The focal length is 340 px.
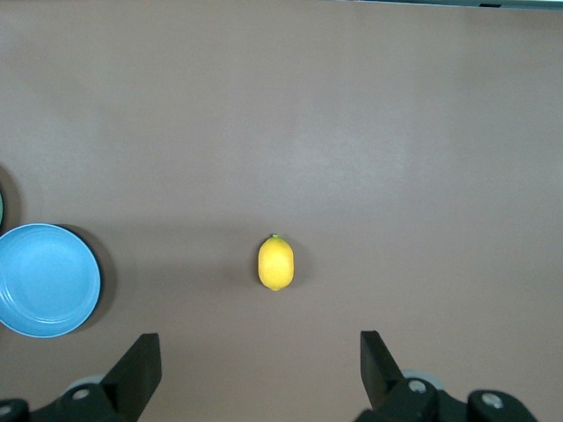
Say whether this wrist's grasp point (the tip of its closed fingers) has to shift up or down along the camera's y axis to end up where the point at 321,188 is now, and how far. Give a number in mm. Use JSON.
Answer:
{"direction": "up", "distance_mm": 101}

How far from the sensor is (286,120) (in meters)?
0.587

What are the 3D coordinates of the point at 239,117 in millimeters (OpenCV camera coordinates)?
(-76, -164, 586)

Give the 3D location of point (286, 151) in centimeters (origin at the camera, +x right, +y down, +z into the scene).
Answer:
(0.5, -10.5, 59.0)

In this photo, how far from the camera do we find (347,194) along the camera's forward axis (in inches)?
23.49

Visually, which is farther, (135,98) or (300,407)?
(300,407)

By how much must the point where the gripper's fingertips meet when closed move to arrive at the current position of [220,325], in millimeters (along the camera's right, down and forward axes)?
(-103, 145, 448)

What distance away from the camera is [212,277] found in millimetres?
605

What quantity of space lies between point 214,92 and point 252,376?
51.1cm

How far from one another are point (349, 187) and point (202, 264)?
0.292m

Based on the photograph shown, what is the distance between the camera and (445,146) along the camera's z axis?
0.592 metres

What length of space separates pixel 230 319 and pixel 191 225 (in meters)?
0.183

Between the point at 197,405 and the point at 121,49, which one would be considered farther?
the point at 197,405

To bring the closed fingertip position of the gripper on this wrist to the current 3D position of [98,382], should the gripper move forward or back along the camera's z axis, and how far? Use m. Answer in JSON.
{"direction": "back", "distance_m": 0.052}

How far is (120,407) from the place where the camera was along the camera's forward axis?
0.113 metres

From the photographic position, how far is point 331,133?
23.18 inches

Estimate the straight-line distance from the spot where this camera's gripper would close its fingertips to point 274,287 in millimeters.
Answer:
403

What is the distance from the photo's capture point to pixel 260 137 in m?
0.588

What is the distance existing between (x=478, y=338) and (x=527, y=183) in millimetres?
292

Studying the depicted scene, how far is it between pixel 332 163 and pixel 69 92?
0.469 m

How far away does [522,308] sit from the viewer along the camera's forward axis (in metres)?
0.614

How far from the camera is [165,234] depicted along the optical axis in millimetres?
599

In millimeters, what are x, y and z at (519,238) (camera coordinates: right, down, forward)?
(423, 47, 605)

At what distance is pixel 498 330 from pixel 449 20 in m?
0.556
